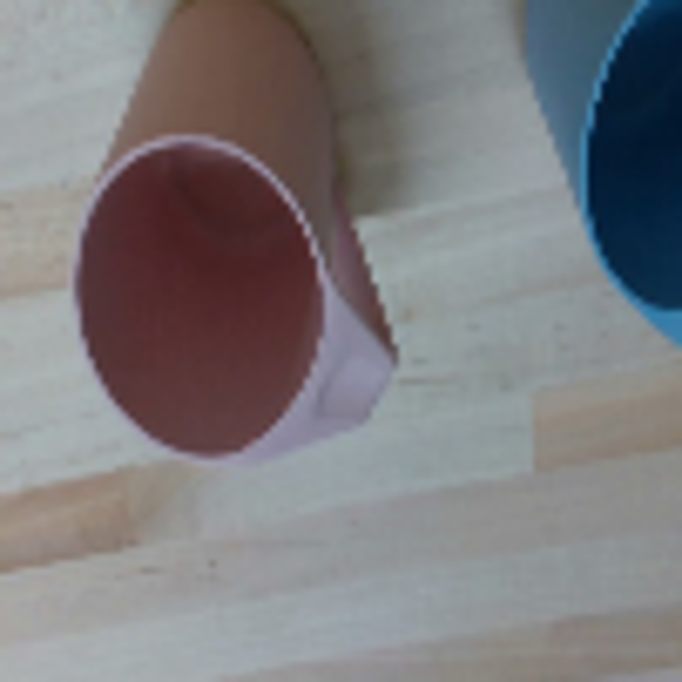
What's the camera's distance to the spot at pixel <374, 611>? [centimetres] 42.9 centimetres
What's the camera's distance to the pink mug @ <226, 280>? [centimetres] 32.4 centimetres
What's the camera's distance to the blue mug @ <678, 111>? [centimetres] 32.8 centimetres
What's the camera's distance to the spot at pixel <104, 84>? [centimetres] 32.5 centimetres
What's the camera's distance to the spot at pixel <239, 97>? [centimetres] 25.6 centimetres
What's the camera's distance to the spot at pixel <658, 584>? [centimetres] 42.6 centimetres
